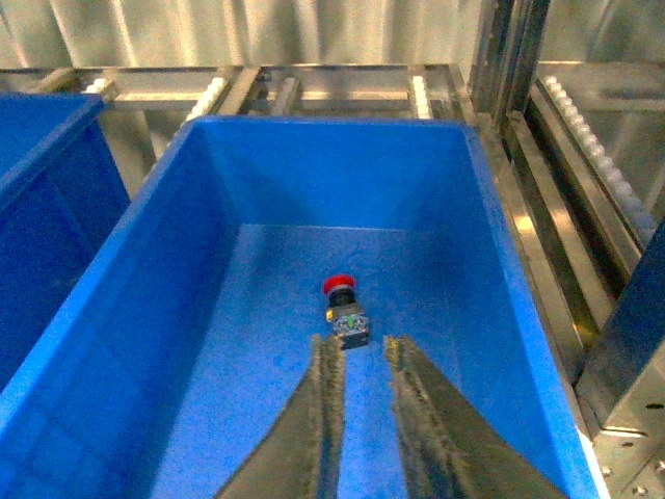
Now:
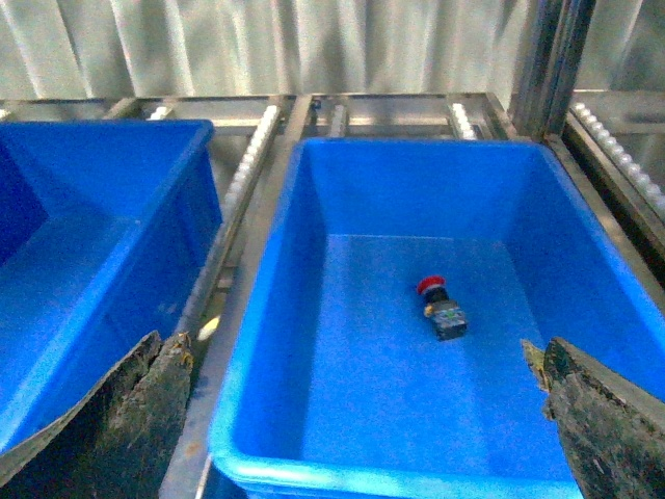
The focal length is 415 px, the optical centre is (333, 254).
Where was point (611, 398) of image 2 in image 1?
on the gripper
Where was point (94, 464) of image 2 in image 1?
on the gripper
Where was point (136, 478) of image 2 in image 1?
on the gripper
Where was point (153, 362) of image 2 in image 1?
on the gripper
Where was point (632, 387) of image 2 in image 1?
on the gripper
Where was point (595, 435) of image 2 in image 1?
on the gripper
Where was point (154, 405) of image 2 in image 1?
on the gripper
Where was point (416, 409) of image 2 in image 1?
hidden
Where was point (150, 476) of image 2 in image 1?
on the gripper
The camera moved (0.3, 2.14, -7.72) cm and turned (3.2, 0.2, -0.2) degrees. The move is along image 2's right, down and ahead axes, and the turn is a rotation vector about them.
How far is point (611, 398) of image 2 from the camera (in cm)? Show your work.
In image 1: it moves with the camera, so can't triangulate
Depth by eye ≈ 7.6 cm
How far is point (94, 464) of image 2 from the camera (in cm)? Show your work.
In image 1: it moves with the camera, so can't triangulate
Depth by eye ≈ 6.8 cm
